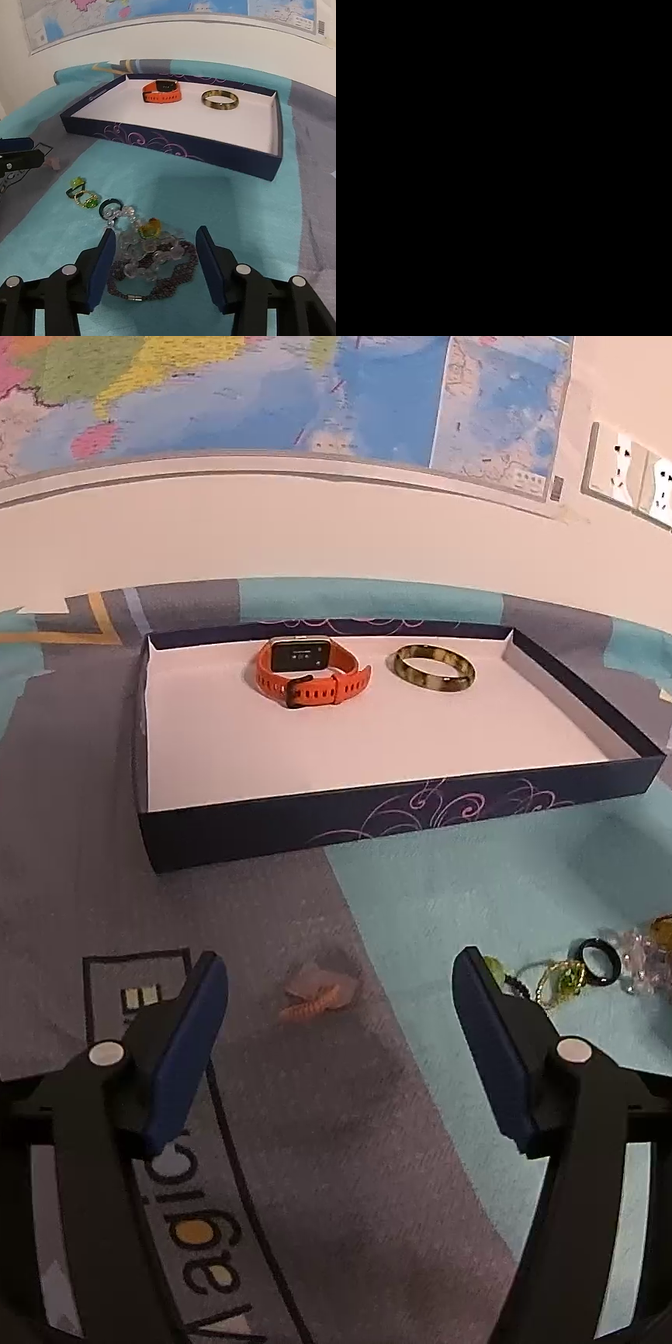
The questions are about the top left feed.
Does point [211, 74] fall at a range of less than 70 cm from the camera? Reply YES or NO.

YES

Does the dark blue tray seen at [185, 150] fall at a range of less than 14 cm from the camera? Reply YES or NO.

NO

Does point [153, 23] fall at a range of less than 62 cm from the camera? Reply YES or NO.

YES

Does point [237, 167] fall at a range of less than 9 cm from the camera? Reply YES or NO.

NO

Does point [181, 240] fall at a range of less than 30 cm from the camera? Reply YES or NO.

YES

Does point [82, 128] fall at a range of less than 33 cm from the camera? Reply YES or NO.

YES

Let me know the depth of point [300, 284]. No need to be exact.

Approx. 6 cm

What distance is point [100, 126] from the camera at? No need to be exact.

Approx. 24 cm

